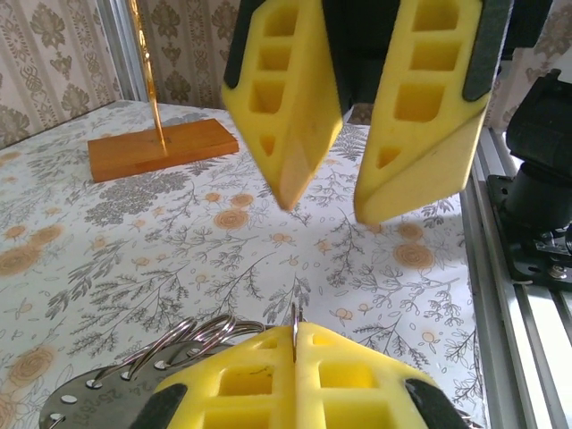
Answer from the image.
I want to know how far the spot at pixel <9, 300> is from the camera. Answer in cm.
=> 30.3 centimeters
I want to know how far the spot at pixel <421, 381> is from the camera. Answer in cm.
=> 6.4 centimeters
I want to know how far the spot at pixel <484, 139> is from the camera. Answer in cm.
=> 58.6 centimeters
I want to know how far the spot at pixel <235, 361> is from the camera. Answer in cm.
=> 7.2 centimeters
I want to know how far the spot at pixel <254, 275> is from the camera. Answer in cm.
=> 32.8 centimeters
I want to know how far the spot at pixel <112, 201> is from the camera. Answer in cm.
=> 43.6 centimeters
